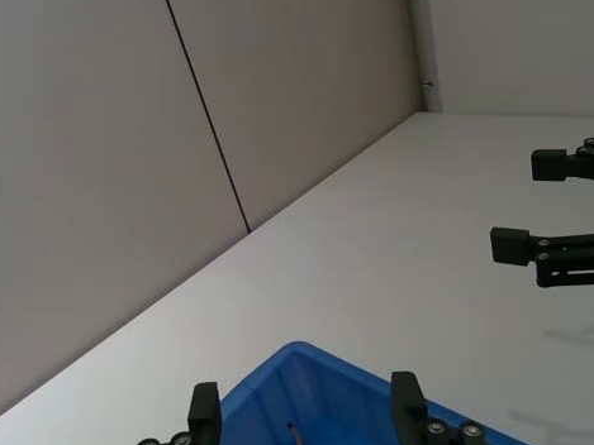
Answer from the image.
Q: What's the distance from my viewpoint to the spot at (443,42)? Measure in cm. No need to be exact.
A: about 80 centimetres
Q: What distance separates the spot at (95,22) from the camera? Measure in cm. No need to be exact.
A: about 48 centimetres
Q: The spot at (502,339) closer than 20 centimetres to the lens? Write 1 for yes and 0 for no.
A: 0
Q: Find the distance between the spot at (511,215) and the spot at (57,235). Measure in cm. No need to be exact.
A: about 49 centimetres
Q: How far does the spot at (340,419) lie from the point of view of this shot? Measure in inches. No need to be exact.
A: about 14 inches
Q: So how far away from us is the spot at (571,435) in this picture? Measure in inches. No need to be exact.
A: about 13 inches
